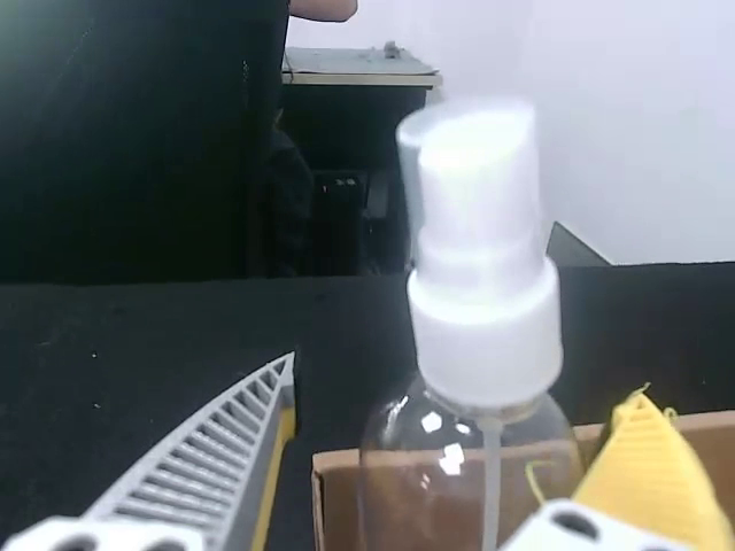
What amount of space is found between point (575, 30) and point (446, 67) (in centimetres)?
42.2

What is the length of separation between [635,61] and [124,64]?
968 millimetres

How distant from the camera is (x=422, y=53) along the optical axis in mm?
1596

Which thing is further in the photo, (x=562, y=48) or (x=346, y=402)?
(x=562, y=48)

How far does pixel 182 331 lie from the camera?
28.7 cm

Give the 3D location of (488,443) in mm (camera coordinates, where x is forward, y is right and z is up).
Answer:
(92, 24, -31)

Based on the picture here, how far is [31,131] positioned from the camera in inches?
20.31

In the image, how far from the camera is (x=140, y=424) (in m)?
0.226

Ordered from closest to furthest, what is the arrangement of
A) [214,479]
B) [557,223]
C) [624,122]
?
[214,479] → [624,122] → [557,223]

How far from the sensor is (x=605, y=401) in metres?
0.256

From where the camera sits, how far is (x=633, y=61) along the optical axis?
1.047 metres

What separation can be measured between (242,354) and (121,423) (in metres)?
0.066

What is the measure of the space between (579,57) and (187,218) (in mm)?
1056

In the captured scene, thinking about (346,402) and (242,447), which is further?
(346,402)

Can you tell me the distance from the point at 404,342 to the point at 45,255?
0.469 m

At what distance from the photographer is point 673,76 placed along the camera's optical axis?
0.940 meters

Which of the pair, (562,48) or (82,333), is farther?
(562,48)

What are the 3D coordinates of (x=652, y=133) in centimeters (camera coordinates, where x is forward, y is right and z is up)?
(99.6, 56.6, 25.8)

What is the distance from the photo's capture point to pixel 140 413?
23.1 centimetres

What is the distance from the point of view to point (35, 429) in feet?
0.723

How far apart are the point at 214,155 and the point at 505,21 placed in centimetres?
120.8

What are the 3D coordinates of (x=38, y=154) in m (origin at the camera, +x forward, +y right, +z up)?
(0.527, -0.317, 0.116)

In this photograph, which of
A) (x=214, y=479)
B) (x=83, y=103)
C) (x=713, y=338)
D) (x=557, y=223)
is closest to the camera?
(x=214, y=479)
